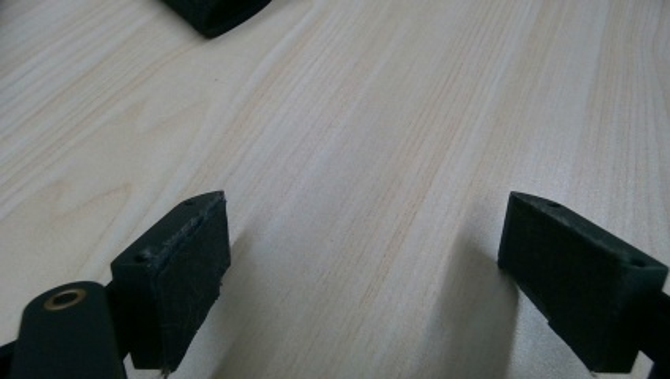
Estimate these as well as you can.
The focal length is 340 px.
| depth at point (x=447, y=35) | 6 inches |
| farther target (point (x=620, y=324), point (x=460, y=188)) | point (x=460, y=188) |
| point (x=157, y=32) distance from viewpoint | 6 inches |
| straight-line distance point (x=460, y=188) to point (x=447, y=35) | 3 inches |
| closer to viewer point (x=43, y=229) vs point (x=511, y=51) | point (x=43, y=229) |
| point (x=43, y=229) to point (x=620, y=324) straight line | 6 inches |
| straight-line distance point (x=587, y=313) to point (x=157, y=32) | 7 inches |
